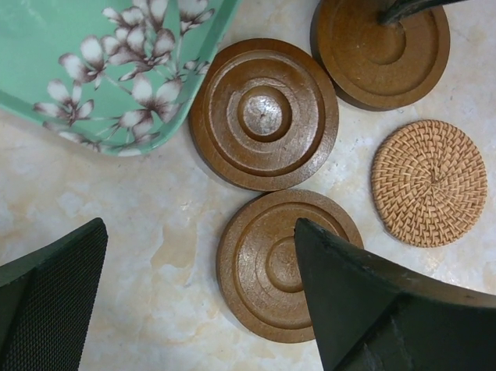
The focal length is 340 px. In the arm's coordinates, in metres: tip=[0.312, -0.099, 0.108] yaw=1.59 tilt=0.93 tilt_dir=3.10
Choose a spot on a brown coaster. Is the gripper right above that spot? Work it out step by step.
Brown coaster: pixel (259, 281)
Going straight down, the gripper lands at: (189, 218)
Offset right in the picture ≈ 0.050 m
Offset up in the picture ≈ -0.045 m
Picture right, in the arm's axes = (cos(yaw), sin(yaw)) = (cos(1.59), sin(1.59)) = (-0.019, 1.000)
Picture up, in the arm's axes = (-sin(yaw), cos(yaw)) = (-1.000, -0.019)
Move = offset right * picture right + offset up * picture up = 0.050 * (-0.019, 1.000) + (-0.045) * (-1.000, -0.019) = (0.044, 0.051) m
Goal = tip + move = (0.312, -0.099) + (0.044, 0.051) = (0.356, -0.048) m
Length of the move = sqrt(0.044^2 + 0.051^2) = 0.067 m
Lined up (within 0.02 m)? 0.067 >= 0.02, so no
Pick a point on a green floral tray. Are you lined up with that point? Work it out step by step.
Green floral tray: pixel (90, 63)
Going straight down, the gripper lands at: (189, 218)
Offset right in the picture ≈ -0.069 m
Offset up in the picture ≈ 0.105 m
Picture right, in the arm's axes = (cos(yaw), sin(yaw)) = (cos(1.59), sin(1.59)) = (-0.019, 1.000)
Picture up, in the arm's axes = (-sin(yaw), cos(yaw)) = (-1.000, -0.019)
Move = offset right * picture right + offset up * picture up = -0.069 * (-0.019, 1.000) + 0.105 * (-1.000, -0.019) = (-0.104, -0.071) m
Goal = tip + move = (0.312, -0.099) + (-0.104, -0.071) = (0.208, -0.170) m
Length of the move = sqrt((-0.104)^2 + (-0.071)^2) = 0.126 m
Lined up (within 0.02 m)? 0.126 >= 0.02, so no
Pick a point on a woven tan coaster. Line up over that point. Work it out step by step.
Woven tan coaster: pixel (427, 170)
Going straight down, the gripper lands at: (189, 218)
Offset right in the picture ≈ 0.186 m
Offset up in the picture ≈ 0.036 m
Picture right, in the arm's axes = (cos(yaw), sin(yaw)) = (cos(1.59), sin(1.59)) = (-0.019, 1.000)
Picture up, in the arm's axes = (-sin(yaw), cos(yaw)) = (-1.000, -0.019)
Move = offset right * picture right + offset up * picture up = 0.186 * (-0.019, 1.000) + 0.036 * (-1.000, -0.019) = (-0.040, 0.185) m
Goal = tip + move = (0.312, -0.099) + (-0.040, 0.185) = (0.272, 0.086) m
Length of the move = sqrt((-0.040)^2 + 0.185^2) = 0.189 m
Lined up before moving (within 0.02 m)? 0.189 >= 0.02, so no
